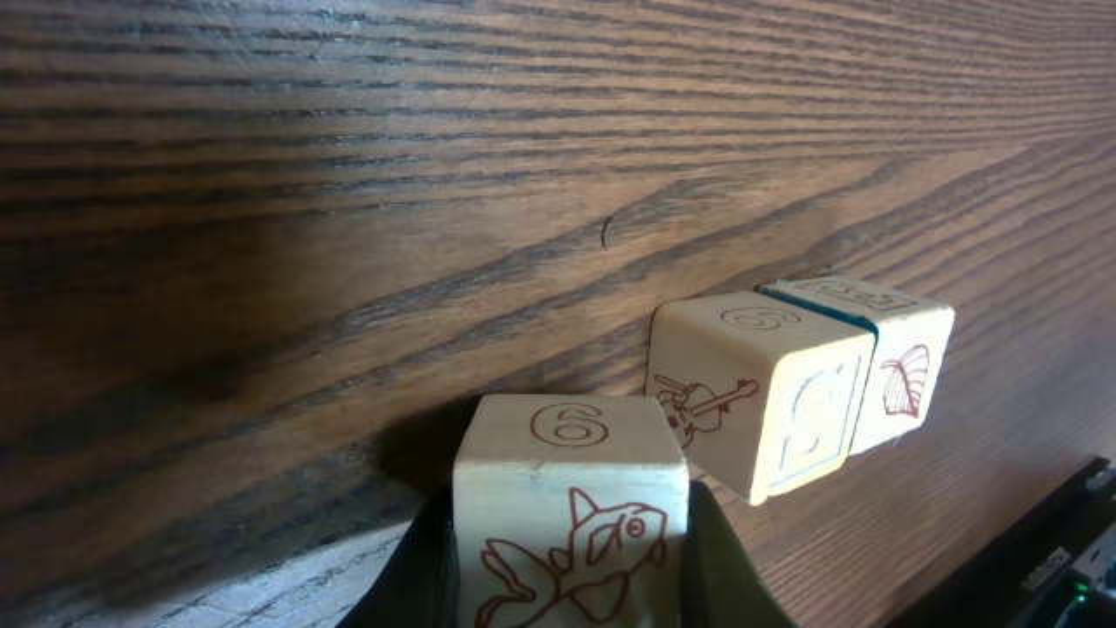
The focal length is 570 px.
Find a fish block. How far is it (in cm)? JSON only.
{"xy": [571, 480], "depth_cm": 7.5}
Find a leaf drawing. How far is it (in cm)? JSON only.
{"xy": [909, 368], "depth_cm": 11.7}
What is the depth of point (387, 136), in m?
0.079
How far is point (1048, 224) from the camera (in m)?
0.212
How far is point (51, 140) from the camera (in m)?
0.061
